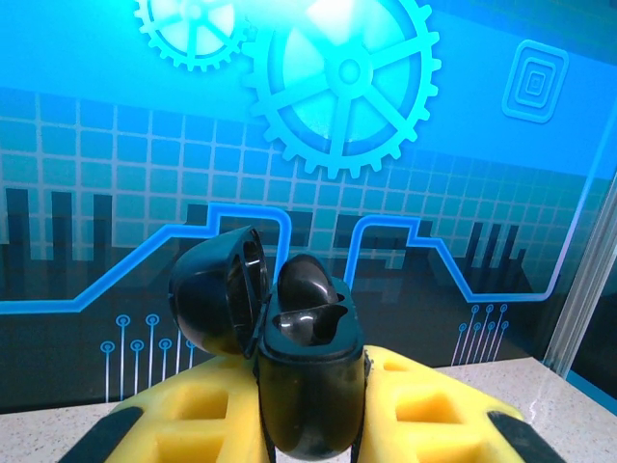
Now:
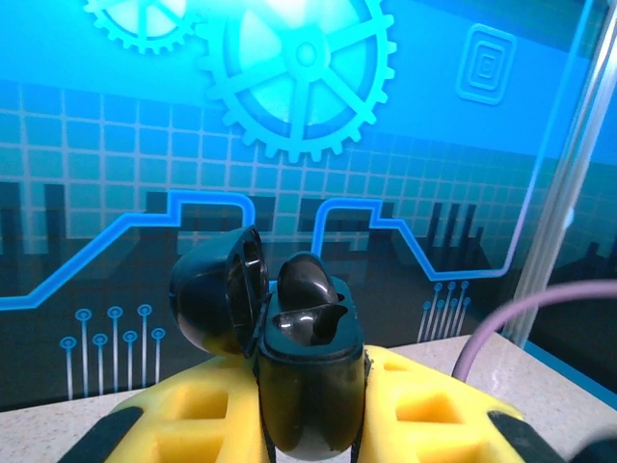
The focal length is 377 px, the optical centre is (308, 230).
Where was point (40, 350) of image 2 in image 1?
[82, 352]
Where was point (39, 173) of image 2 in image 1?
[89, 184]
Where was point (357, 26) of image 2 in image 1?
[401, 43]
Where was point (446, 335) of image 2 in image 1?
[482, 359]
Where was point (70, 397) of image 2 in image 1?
[107, 400]
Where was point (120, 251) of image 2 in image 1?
[161, 260]
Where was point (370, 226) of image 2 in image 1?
[407, 244]
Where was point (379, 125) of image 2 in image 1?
[420, 143]
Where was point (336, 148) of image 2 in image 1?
[376, 164]
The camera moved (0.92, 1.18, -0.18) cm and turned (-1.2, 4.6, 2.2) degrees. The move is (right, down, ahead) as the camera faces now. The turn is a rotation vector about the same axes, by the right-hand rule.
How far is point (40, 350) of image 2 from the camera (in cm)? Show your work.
In image 1: (82, 352)
Lens distortion: small
Without the rotation = (82, 352) rotated by (1.2, -4.6, -2.2) degrees = (46, 359)
Parallax in y = 359 - 350 = 9 px, too small to triangulate
Depth by eye ≈ 47.6 cm
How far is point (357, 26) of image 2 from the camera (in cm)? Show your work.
In image 1: (401, 43)
Lens distortion: small
Without the rotation = (401, 43) rotated by (1.2, -4.6, -2.2) degrees = (363, 33)
Parallax in y = 33 - 26 = 7 px, too small to triangulate
Depth by eye ≈ 52.2 cm
